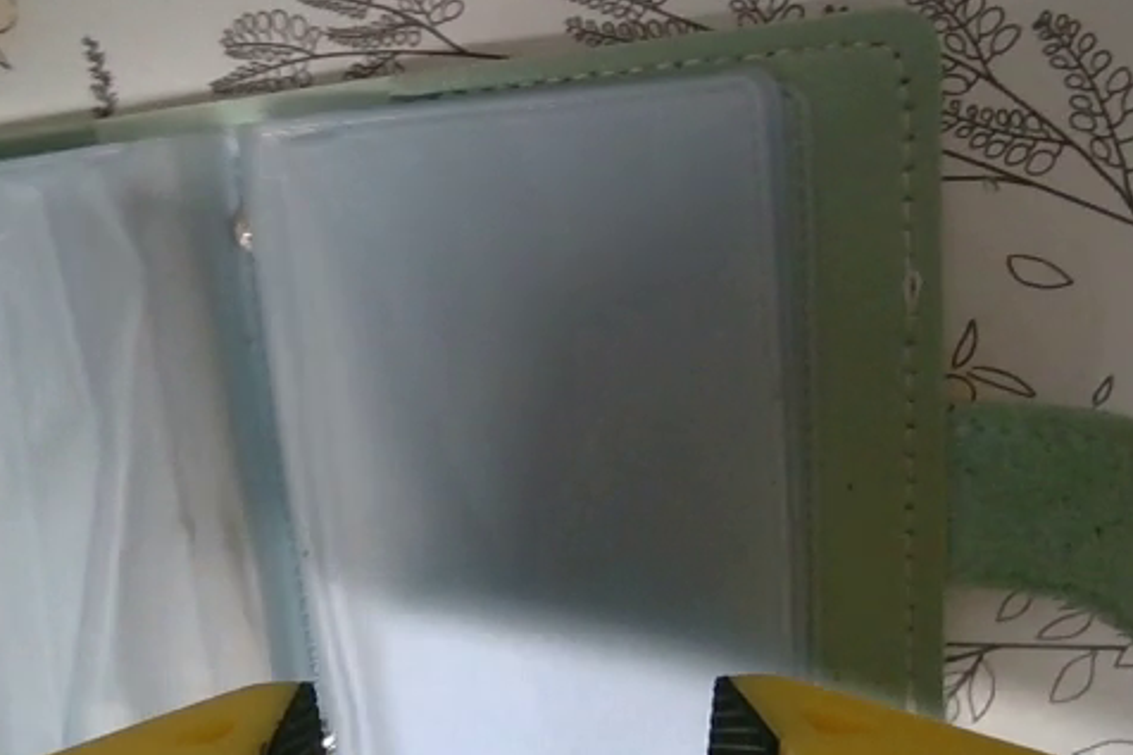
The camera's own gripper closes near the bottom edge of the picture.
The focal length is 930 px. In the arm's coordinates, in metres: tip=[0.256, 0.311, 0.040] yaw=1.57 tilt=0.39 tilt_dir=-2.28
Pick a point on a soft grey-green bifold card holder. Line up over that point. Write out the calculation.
Soft grey-green bifold card holder: at (429, 396)
Where the gripper would land: (563, 635)
Offset right in the image ≈ -0.015 m
Offset up in the image ≈ 0.029 m
Image right, in the arm's axes = (cos(yaw), sin(yaw)) = (cos(1.57), sin(1.57)) = (0.001, 1.000)
Image up, in the arm's axes = (-sin(yaw), cos(yaw)) = (-1.000, 0.001)
Move = offset right × image right + offset up × image up = -0.015 × (0.001, 1.000) + 0.029 × (-1.000, 0.001) = (-0.029, -0.015) m
New position = tip + move = (0.256, 0.311) + (-0.029, -0.015) = (0.227, 0.296) m
Distance to move = √((-0.029)² + (-0.015)²) = 0.033 m
Lined up before moving (within 0.02 m)? 0.033 ≥ 0.02, so no
